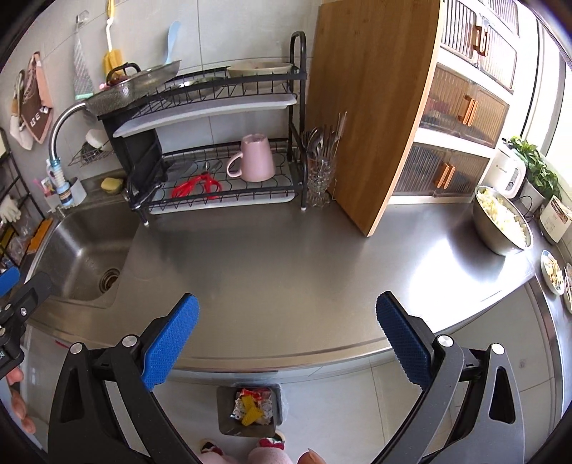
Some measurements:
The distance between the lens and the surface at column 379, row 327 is 32.8 cm.
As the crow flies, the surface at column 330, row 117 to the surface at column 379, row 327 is 45.3 cm.
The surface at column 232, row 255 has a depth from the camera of 42.8 cm.
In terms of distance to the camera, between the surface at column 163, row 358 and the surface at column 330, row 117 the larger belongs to the surface at column 330, row 117.
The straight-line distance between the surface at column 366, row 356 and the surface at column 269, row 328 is 17.0 cm.
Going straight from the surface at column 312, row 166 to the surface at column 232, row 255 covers 24.5 cm.
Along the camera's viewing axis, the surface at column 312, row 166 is 43.8 cm out.
